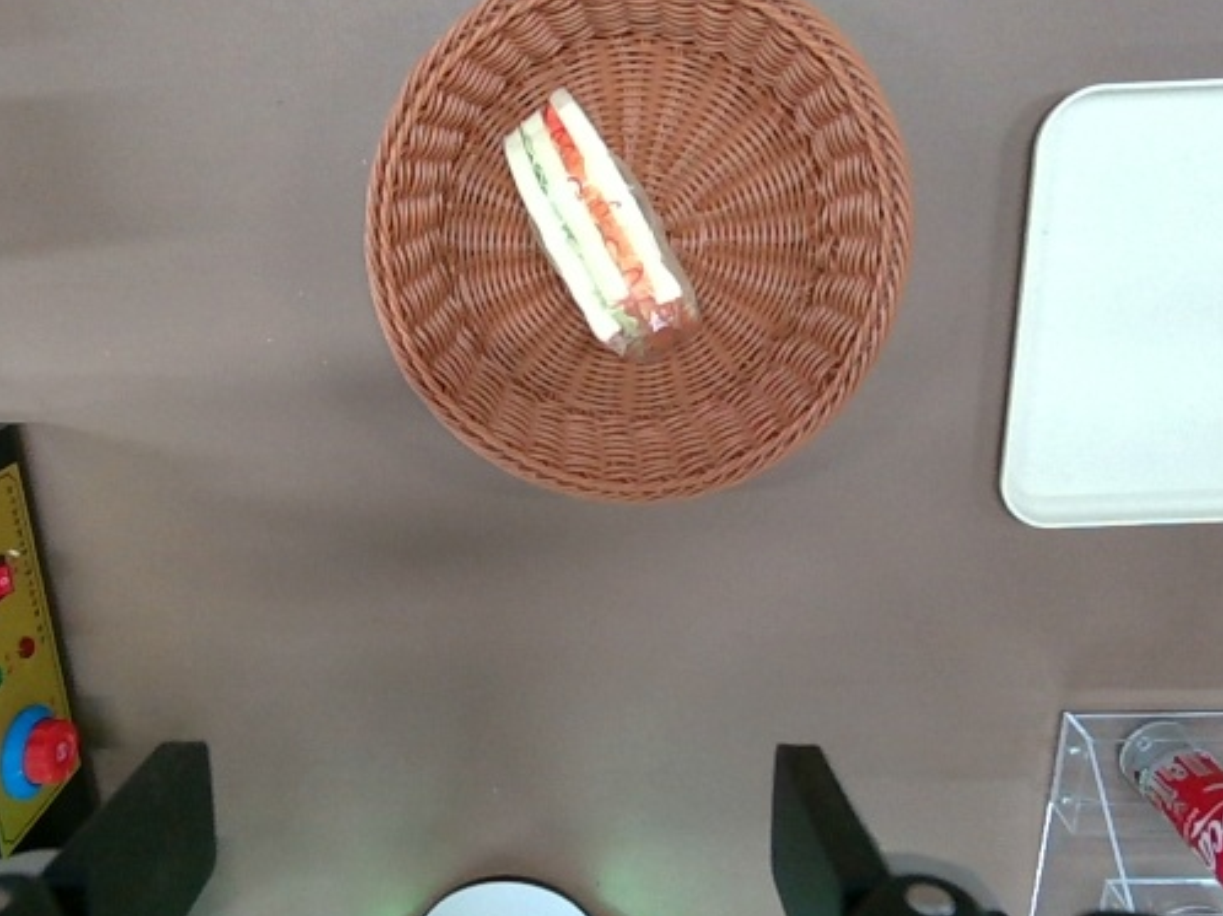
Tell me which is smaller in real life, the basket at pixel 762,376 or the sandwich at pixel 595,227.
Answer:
the sandwich
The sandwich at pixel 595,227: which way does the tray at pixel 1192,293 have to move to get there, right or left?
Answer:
left
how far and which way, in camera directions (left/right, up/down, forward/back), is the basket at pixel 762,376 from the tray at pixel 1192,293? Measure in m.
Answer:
0.255 meters to the left, then 0.049 meters down, then 0.007 meters forward
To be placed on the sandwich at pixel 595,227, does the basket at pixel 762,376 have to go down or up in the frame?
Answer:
up
